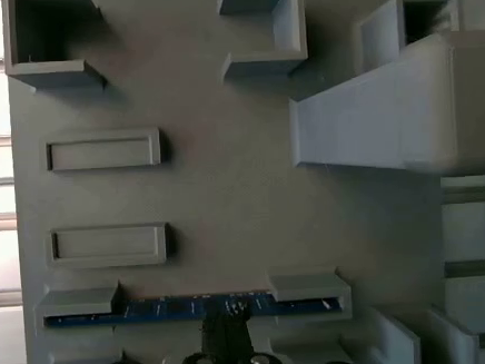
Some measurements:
Q: Do you know how wide the grey holder block @ [100, 247] is? No need to be exact.
A: 2 cm
Q: How long is the grey holder block @ [100, 247], as best you can tell? No need to be exact.
A: 6 cm
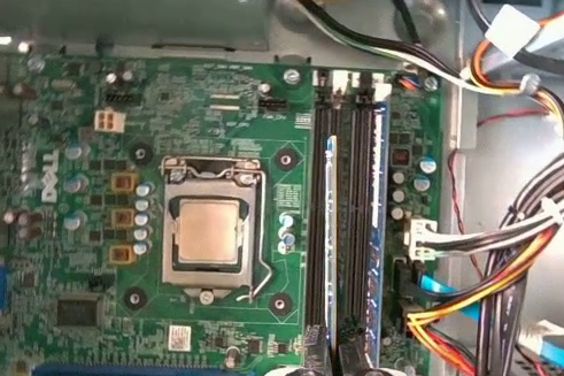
Q: Do you know how wide the CPU socket is? No need to be exact.
A: 5 cm
Q: How long is the CPU socket, as best you can tell? No need to be exact.
A: 7 cm
